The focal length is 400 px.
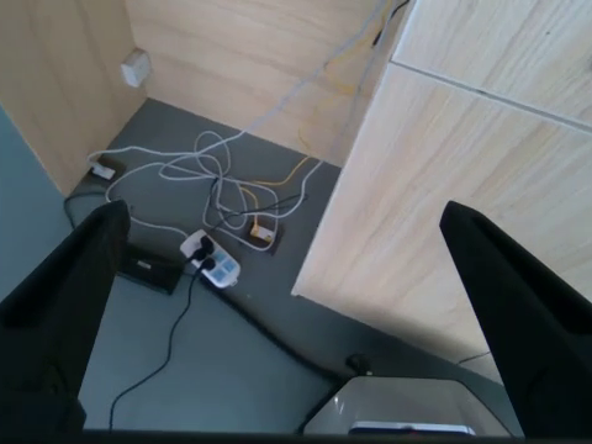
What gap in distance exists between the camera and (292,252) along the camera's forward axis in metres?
1.014

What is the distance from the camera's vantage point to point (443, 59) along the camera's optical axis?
1.231 ft

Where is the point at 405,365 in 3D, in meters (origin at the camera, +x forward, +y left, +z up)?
(0.938, -0.245, -0.329)

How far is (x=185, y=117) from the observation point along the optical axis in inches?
44.46

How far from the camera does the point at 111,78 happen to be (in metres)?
0.970

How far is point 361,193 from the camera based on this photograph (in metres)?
0.563

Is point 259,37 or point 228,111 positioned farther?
point 228,111

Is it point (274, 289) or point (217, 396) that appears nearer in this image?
point (217, 396)

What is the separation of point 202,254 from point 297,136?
405mm

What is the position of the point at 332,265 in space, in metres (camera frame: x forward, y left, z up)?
(0.760, -0.064, -0.082)

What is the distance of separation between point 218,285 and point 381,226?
470 millimetres

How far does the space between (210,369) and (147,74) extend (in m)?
0.778

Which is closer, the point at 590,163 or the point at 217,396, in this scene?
the point at 590,163

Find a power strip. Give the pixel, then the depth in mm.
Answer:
[216, 267], 948 mm

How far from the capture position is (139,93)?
1.098 meters

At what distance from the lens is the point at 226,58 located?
0.955m

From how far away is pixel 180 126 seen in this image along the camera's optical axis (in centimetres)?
111.5

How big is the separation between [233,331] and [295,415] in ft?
0.724
